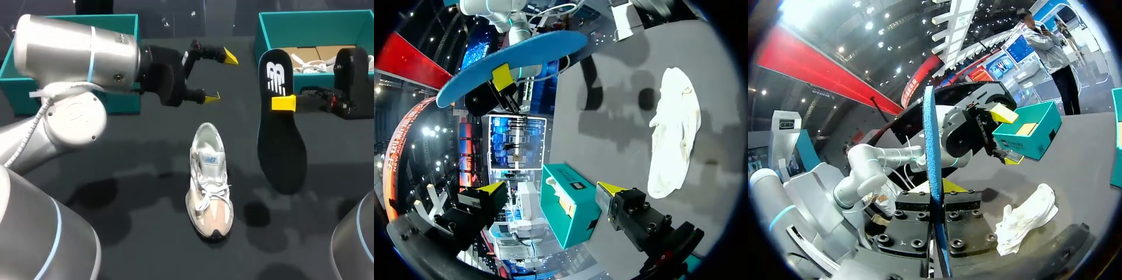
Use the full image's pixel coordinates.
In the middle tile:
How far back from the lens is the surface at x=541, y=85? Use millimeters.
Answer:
Roughly 2219 mm from the viewpoint.
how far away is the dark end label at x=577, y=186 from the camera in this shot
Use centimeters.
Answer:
I'd say 47.8 cm.
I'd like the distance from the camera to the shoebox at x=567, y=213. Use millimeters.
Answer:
Estimated at 656 mm.
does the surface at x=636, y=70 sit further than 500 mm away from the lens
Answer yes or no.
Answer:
no
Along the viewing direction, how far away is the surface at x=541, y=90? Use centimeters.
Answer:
227.2 cm from the camera.
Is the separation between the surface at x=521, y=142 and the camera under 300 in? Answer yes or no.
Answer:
yes
